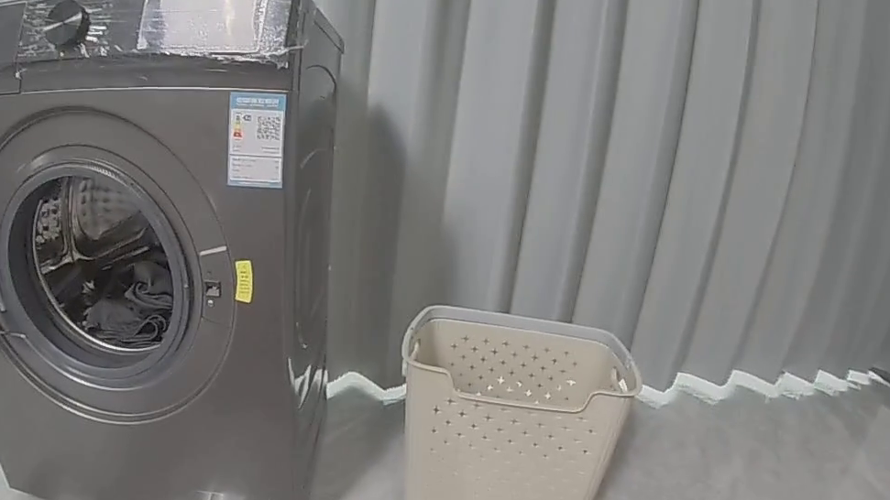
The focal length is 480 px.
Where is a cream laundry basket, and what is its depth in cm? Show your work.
Pixel: (521, 405)
Edges: (406, 414), (614, 446)
Span in pixels = √((614 − 406)² + (446 − 414)²) = 210 px
True span ≈ 32.9 cm
Depth = focal length × true span / span in pixels = 480 × 32.9 / 210 = 75.2 cm
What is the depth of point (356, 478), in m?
0.923
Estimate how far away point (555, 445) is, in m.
0.712
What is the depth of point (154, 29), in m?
0.455
